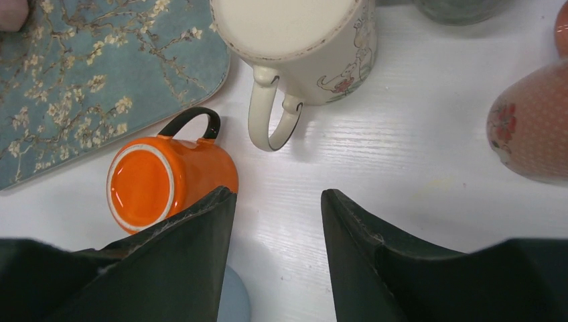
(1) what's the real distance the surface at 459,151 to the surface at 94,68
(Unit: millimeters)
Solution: 417 millimeters
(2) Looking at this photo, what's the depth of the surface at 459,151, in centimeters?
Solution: 23 centimeters
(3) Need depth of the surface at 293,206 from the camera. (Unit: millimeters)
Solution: 273 millimeters
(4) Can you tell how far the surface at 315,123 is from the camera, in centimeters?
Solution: 27 centimeters
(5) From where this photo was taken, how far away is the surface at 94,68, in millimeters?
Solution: 362 millimeters
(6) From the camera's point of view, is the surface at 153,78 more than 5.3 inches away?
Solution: yep
